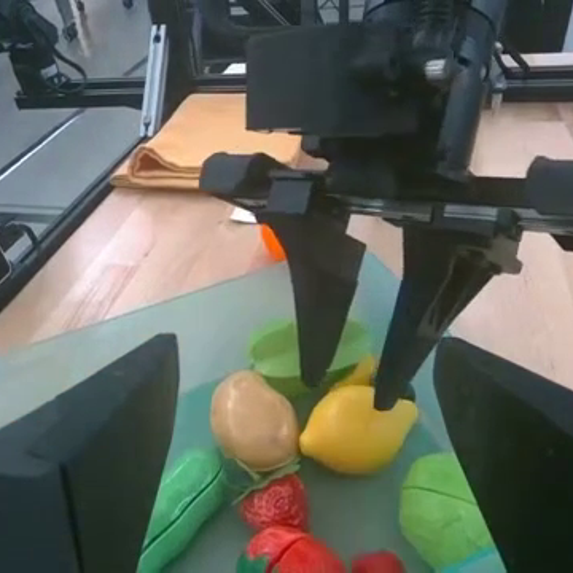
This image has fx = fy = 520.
narrower than 10 centimetres, the tan potato?
Yep.
Could you tell me how far apart the tan potato @ (x=253, y=422) and the lemon @ (x=352, y=436) really are?
Somewhere around 5.0 centimetres.
